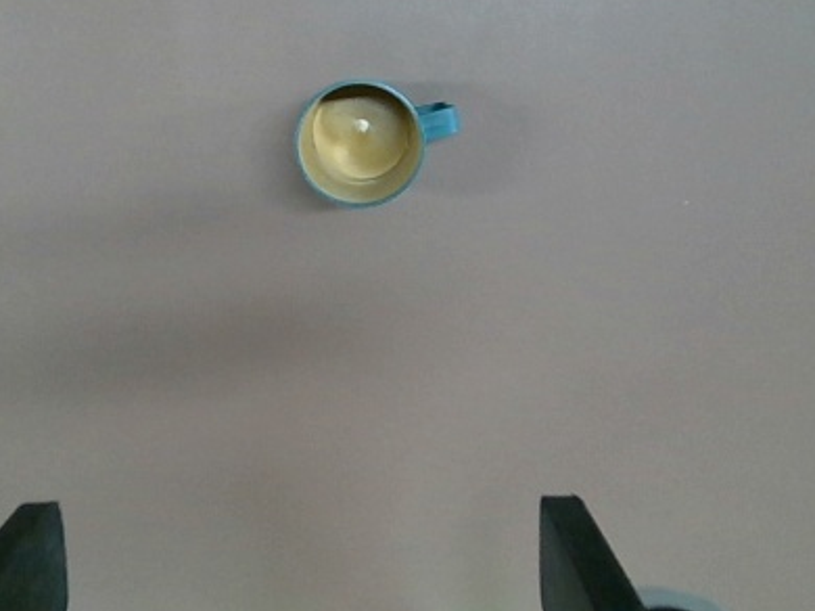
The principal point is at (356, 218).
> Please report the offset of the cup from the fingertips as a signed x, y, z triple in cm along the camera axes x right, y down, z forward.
[1.5, -12.0, 43.1]
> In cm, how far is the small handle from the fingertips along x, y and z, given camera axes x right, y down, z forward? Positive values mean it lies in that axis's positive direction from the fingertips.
[7.1, -12.8, 40.9]
